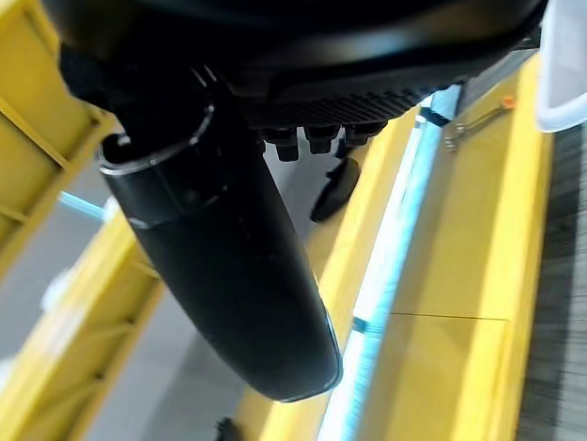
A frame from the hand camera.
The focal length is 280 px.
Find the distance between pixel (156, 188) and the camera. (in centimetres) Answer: 5.8 centimeters
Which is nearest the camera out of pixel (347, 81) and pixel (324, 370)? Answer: pixel (347, 81)
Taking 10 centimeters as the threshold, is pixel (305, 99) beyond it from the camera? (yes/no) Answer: no
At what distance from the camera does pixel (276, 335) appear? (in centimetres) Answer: 8.0 centimeters
